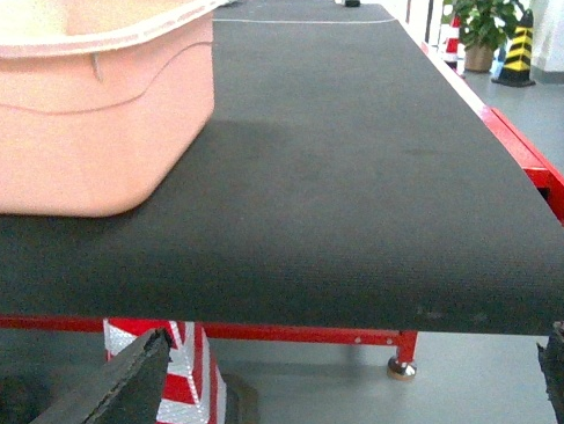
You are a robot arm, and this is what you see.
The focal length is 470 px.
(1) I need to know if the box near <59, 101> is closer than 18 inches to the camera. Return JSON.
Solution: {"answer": true}
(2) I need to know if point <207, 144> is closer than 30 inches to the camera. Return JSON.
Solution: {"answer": true}
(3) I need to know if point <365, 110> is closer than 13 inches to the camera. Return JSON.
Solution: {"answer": false}
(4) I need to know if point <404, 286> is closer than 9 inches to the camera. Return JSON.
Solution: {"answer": false}
